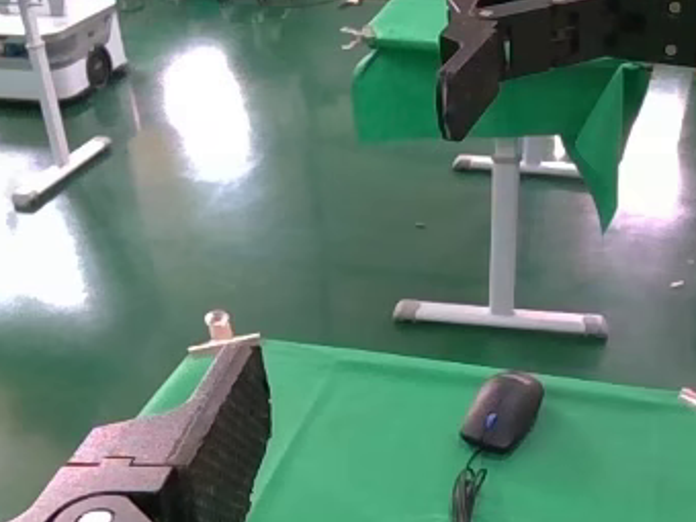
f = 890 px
the black mouse at column 502, row 410 depth estimate - 0.84 metres.
straight-line distance the surface at column 428, row 480 to the black mouse at column 502, row 410 - 0.10 metres.
Distance (the surface at column 439, row 457, the surface at column 289, row 426) - 0.15 metres.
the surface at column 428, row 480 depth value - 0.80 metres.
viewer distance to the surface at column 473, row 449 - 0.83 metres.
depth at the surface at column 439, row 457 - 0.82 metres.
the surface at column 344, row 451 distance from lens - 0.83 metres.
